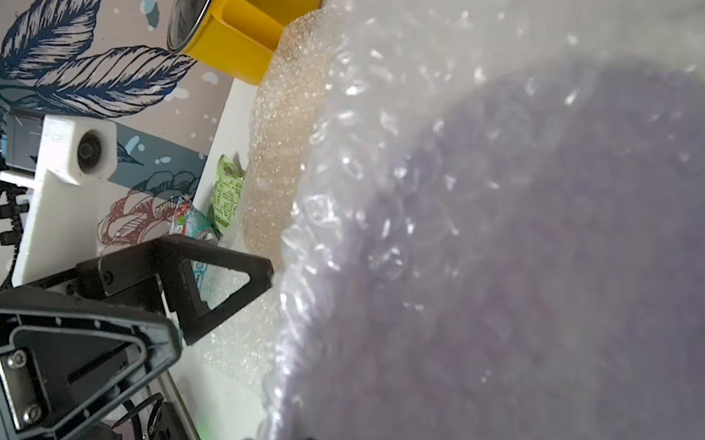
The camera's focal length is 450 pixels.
How far does the spot at pixel <166, 250> lie from the point of view of this shot? Answer: about 26.7 centimetres
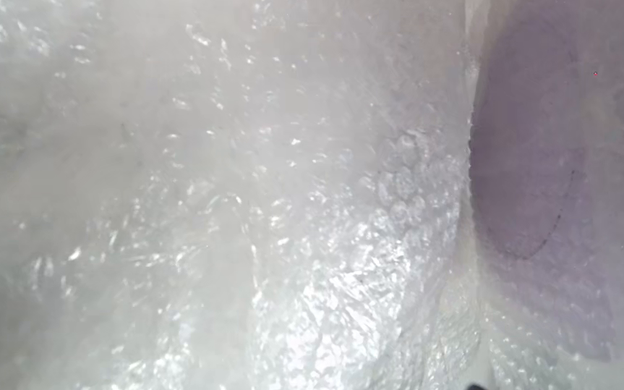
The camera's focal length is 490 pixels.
How far does the spot at pixel <210, 215> lie from the point of view of this shot? Answer: about 15.1 centimetres
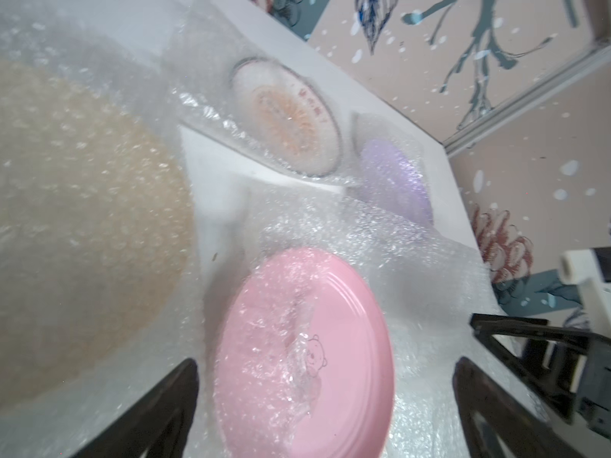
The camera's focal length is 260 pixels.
How far does the spot at pixel <582, 115> lie from the point of view of this shot? Answer: about 55.3 centimetres
